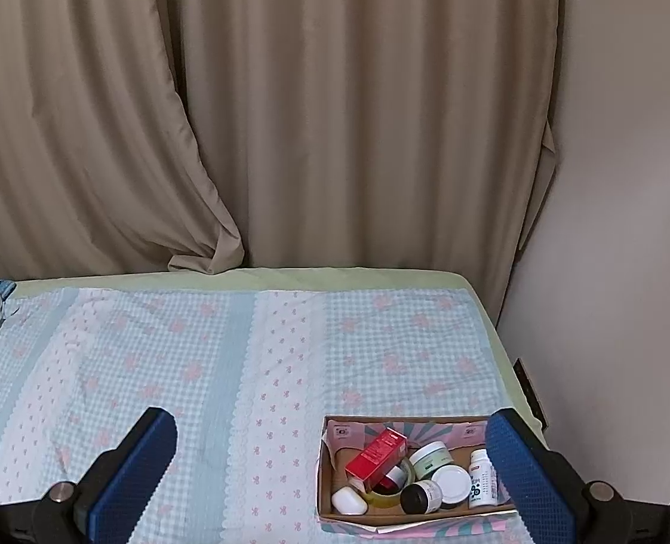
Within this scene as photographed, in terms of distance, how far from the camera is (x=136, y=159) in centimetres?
84.2

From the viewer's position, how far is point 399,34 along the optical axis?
703mm

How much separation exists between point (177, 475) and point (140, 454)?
58.5 centimetres

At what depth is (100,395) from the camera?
2.101ft

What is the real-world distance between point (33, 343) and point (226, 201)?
2.263ft

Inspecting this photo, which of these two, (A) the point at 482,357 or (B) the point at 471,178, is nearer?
(A) the point at 482,357

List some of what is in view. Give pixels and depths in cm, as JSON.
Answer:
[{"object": "tape roll", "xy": [391, 489], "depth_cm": 48.2}, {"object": "white-lidded jar", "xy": [451, 485], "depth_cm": 46.6}, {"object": "white bottle", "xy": [482, 481], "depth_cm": 47.3}, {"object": "pink-and-teal cardboard box", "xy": [412, 528], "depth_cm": 41.1}, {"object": "checked bedspread", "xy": [185, 378], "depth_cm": 69.7}, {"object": "black jar", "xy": [421, 498], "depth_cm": 43.4}]

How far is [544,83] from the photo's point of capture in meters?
0.656

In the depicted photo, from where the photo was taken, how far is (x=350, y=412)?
64.2cm

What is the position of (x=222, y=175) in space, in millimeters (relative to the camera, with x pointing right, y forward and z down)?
(-292, 900, -258)

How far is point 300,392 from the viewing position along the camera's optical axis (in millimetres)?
681

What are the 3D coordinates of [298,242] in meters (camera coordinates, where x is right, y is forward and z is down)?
(-0.104, 1.053, -0.087)

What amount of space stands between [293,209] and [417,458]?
0.706 meters

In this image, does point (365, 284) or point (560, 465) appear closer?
point (560, 465)

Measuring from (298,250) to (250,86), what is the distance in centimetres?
49.2

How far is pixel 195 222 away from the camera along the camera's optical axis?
3.052 ft

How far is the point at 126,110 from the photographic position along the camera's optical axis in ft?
2.416

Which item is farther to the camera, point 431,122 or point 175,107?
point 431,122
